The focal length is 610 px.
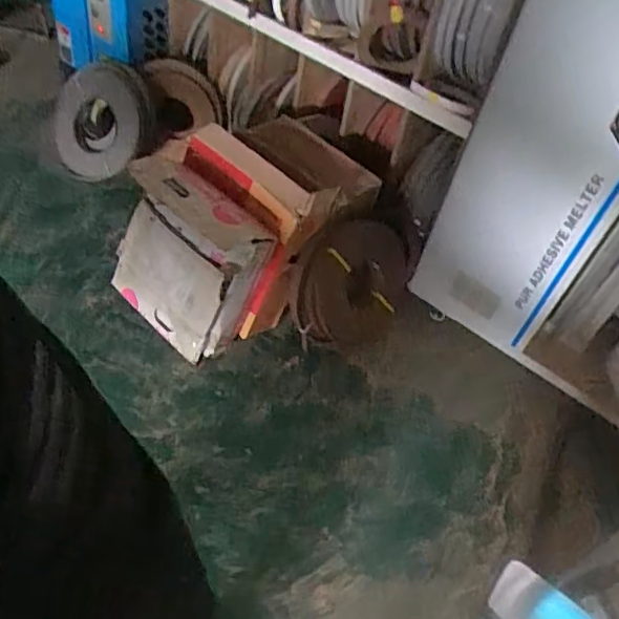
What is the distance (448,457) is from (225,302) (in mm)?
719

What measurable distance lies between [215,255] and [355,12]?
656 millimetres

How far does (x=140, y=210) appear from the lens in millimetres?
1704

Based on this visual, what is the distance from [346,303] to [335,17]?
747 millimetres

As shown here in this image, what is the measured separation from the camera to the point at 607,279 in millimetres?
1458

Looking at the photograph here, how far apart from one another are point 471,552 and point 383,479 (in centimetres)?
26.4

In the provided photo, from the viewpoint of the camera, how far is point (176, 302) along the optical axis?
1.67m

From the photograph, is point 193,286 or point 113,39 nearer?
point 193,286

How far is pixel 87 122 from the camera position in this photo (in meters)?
2.38

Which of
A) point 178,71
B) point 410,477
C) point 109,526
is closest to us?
point 109,526

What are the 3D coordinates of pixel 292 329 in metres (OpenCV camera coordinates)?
(-0.049, 0.058, 1.736)

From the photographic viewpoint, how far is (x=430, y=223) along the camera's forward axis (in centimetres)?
170.7

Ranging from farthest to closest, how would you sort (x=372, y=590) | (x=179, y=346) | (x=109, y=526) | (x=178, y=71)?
(x=178, y=71) > (x=179, y=346) > (x=372, y=590) > (x=109, y=526)

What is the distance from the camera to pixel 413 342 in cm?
177.6

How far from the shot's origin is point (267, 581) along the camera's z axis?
1368mm

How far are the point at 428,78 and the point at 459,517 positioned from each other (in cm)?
107.3

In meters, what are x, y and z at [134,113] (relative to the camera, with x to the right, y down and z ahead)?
(-0.649, -0.727, 2.264)

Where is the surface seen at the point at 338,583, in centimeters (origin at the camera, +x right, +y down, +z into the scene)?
(6.5, 61.7, 137.1)

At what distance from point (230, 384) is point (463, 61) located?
1.03m

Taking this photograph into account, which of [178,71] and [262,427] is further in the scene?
[178,71]

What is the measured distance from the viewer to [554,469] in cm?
167.6

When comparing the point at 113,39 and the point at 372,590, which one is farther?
the point at 113,39

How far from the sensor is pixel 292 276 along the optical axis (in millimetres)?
1627
